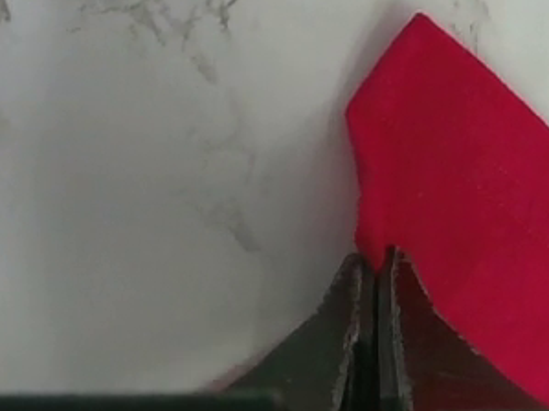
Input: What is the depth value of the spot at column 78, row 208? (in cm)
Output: Approx. 13.3 cm.
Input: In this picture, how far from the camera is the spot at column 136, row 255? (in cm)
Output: Approx. 13.8 cm.
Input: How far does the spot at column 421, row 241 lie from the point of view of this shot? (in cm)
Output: Approx. 15.4 cm.
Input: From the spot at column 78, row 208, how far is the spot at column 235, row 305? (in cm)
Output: Approx. 3.6 cm.
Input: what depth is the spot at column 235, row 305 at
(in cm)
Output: Approx. 14.6 cm.
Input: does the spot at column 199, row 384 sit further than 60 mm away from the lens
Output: Yes.
